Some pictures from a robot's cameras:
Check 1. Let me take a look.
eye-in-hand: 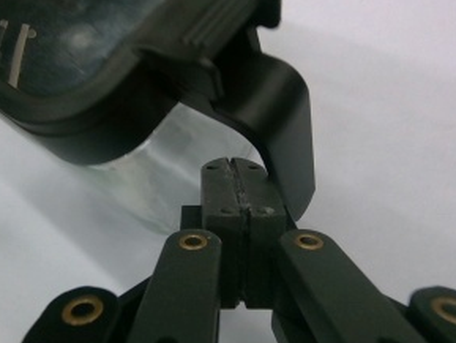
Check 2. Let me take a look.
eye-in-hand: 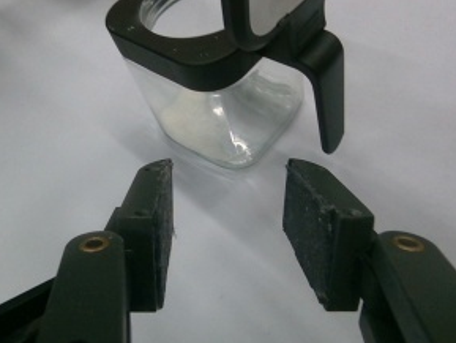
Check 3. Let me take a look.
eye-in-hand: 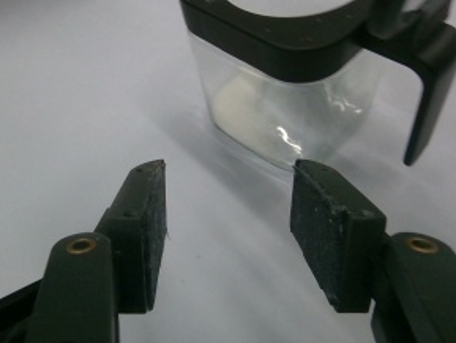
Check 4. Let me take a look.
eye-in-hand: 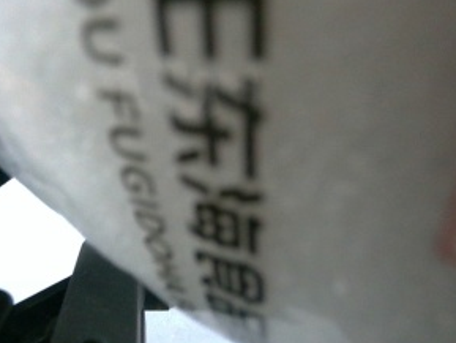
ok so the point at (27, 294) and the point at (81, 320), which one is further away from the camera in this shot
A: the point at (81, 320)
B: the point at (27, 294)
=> B
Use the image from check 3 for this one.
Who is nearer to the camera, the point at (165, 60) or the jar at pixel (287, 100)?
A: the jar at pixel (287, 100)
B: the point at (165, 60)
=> A
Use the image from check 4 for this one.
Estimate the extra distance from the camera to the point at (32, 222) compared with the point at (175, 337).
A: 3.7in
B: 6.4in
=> A
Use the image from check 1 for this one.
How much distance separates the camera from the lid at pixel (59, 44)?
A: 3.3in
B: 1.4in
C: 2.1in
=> A
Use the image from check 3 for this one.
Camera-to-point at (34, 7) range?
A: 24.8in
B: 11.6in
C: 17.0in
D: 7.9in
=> B
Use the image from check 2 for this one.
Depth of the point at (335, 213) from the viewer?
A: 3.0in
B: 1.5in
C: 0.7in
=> A
